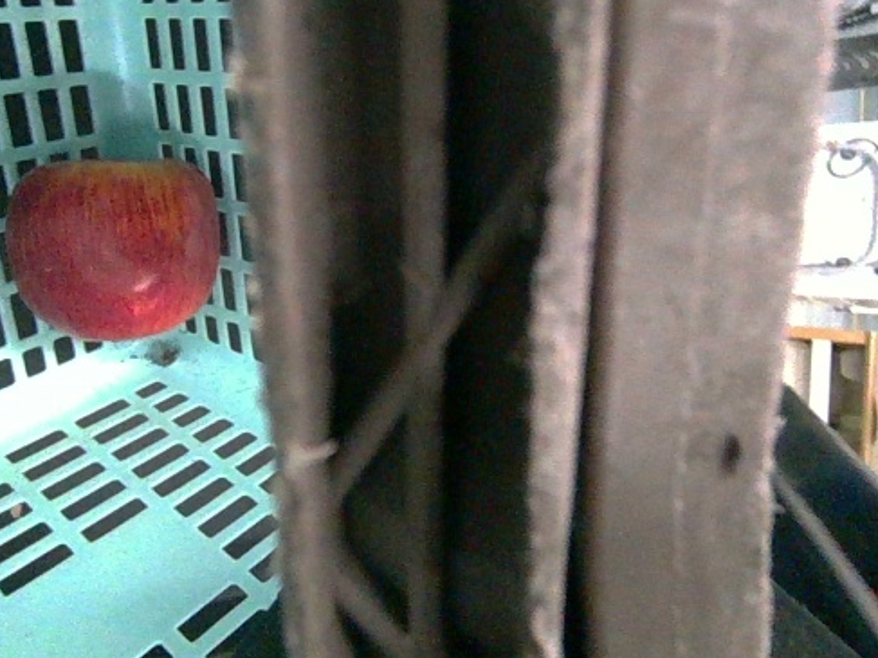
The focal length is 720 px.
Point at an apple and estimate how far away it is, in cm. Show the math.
Pixel: (114, 240)
Endpoints: (113, 161), (113, 339)
Apparent size = 339 − 161 = 178 px
Real size ≈ 7.0 cm
Distance from the camera = focal length × real size ÷ apparent size = 720 × 7.0 ÷ 178 = 28.3 cm
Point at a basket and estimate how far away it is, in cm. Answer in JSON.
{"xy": [62, 502], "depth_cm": 26.8}
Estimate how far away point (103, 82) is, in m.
0.30
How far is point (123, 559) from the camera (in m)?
0.25
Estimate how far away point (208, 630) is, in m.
0.23
